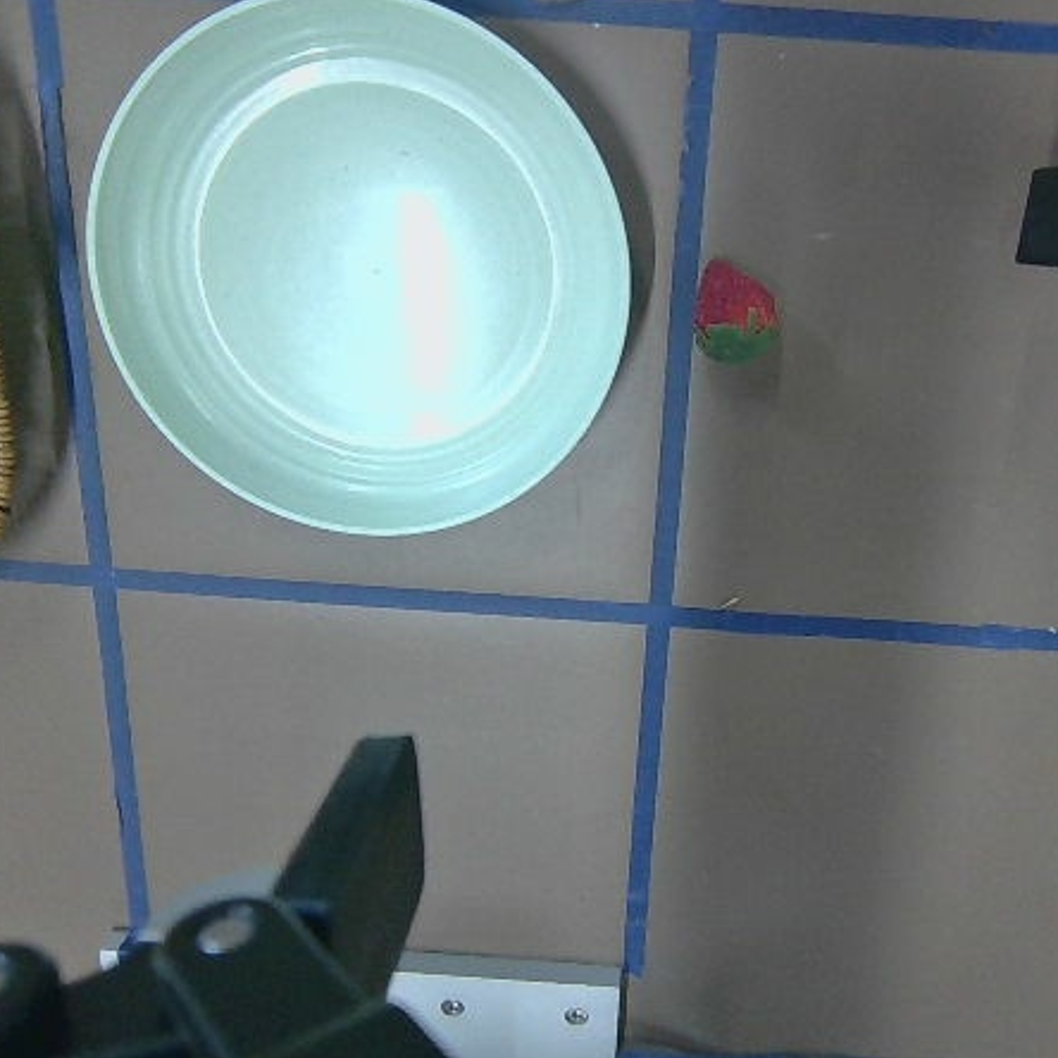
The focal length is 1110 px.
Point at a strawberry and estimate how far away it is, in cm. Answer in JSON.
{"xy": [735, 308], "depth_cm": 40.0}
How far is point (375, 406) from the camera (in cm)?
43.6
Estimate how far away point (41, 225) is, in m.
0.422
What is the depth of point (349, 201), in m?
0.411
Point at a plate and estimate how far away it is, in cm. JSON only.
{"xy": [358, 232], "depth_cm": 41.5}
